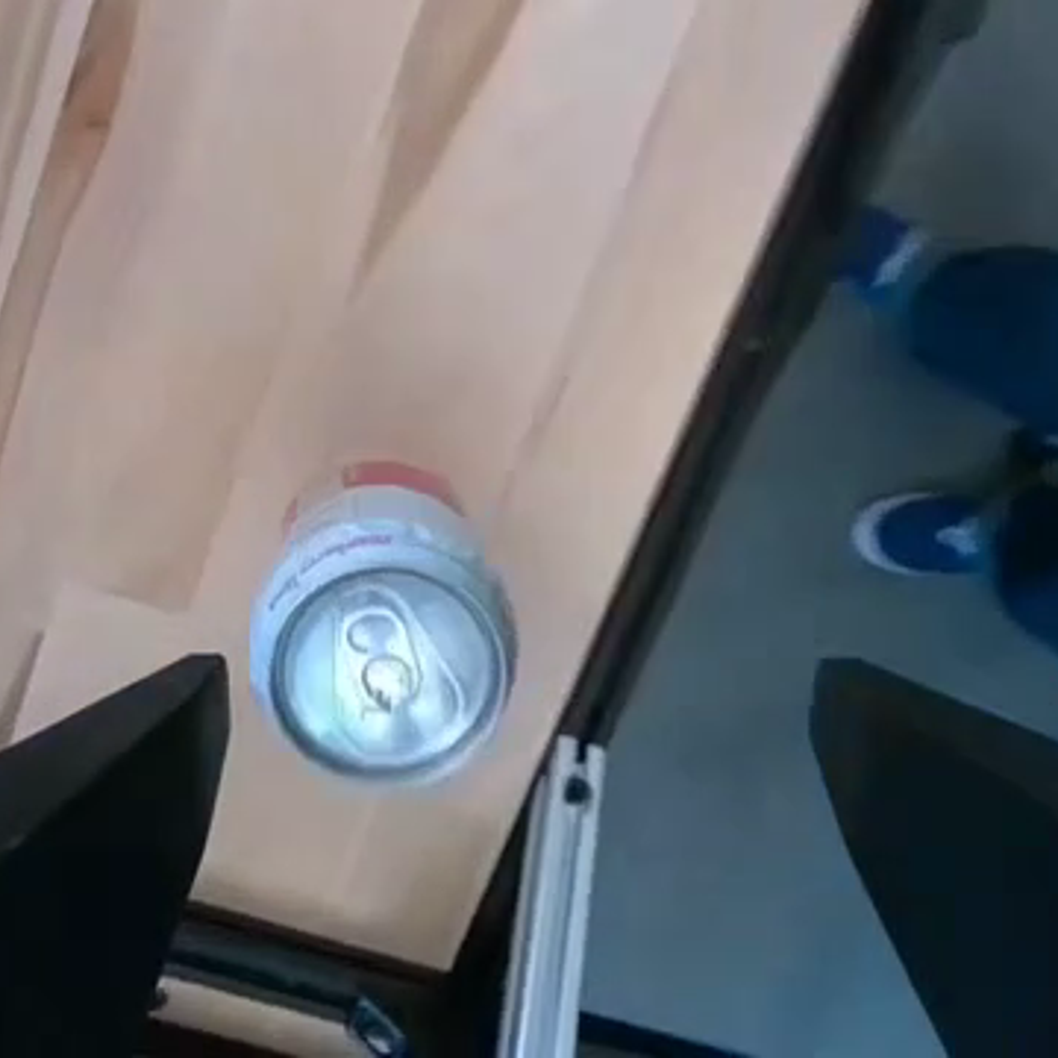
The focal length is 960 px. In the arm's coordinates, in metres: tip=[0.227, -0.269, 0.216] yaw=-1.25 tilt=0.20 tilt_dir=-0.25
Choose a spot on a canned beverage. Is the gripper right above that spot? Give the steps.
Canned beverage: at (383, 630)
Where the gripper would land: (434, 531)
Error right in the picture ~ -0.013 m
Error up in the picture ~ -0.020 m
Picture right, in the arm's axes = (cos(yaw), sin(yaw)) = (cos(-1.25), sin(-1.25)) = (0.315, -0.949)
Picture up, in the arm's axes = (-sin(yaw), cos(yaw)) = (0.949, 0.315)
Move = error right * picture right + error up * picture up = -0.013 * (0.315, -0.949) + (-0.020) * (0.949, 0.315) = (-0.023, 0.006) m
Goal = tip + move = (0.227, -0.269) + (-0.023, 0.006) = (0.204, -0.263) m
Distance to move = sqrt((-0.023)**2 + 0.006**2) = 0.024 m
Lined up (within 0.02 m)? 0.024 >= 0.02, so no
